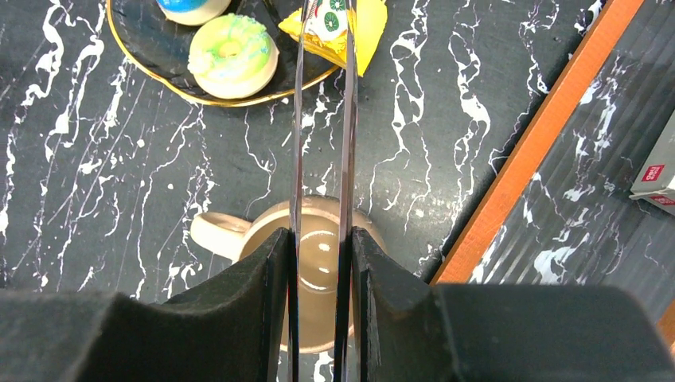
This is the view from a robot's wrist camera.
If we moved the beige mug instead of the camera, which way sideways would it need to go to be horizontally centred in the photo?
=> right
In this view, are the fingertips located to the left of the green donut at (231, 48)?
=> no
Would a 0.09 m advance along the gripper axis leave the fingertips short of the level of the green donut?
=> yes
